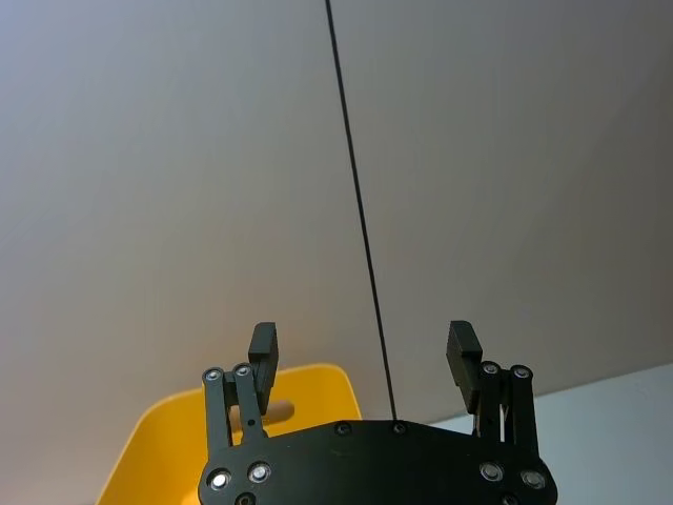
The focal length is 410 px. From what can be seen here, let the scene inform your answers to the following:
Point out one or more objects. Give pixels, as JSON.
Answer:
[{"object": "thin black cable", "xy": [361, 210]}]

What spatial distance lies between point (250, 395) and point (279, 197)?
25.7 centimetres

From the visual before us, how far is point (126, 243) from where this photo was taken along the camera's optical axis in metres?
0.37

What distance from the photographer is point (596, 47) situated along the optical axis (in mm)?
372

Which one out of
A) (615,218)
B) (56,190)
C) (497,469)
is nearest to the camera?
(497,469)

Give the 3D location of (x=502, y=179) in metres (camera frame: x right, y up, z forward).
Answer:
(0.158, 0.071, 0.399)

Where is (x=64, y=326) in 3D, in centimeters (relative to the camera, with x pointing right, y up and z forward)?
(-25.8, -7.0, 38.6)

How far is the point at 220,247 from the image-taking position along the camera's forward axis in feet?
1.26

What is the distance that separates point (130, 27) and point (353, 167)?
211mm

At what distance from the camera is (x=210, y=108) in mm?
347

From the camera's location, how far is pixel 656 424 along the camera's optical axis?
1.401 ft

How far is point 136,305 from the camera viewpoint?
0.39 m

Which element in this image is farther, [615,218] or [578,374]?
[578,374]

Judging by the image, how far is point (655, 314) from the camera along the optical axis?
0.47m

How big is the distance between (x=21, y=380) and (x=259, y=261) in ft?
0.85

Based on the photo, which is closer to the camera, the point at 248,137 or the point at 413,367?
the point at 248,137

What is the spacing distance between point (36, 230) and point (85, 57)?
0.505ft

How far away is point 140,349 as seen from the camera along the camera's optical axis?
1.325 feet
